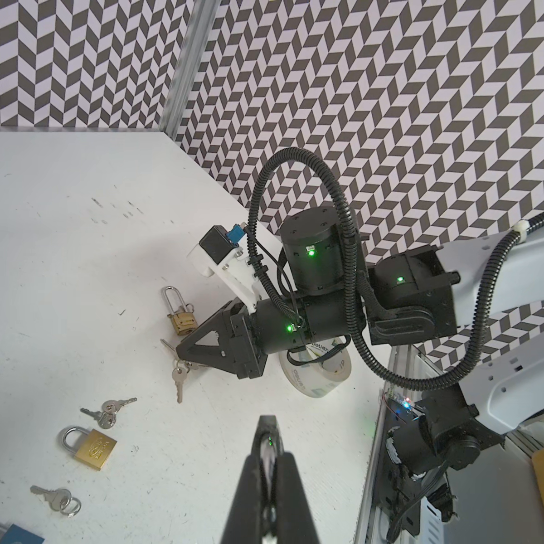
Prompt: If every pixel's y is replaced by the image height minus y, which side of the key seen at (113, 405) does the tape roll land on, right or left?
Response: Right.

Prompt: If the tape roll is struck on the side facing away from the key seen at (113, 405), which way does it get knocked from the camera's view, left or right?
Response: Left.

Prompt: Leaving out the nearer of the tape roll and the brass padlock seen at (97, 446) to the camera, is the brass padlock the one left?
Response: No.

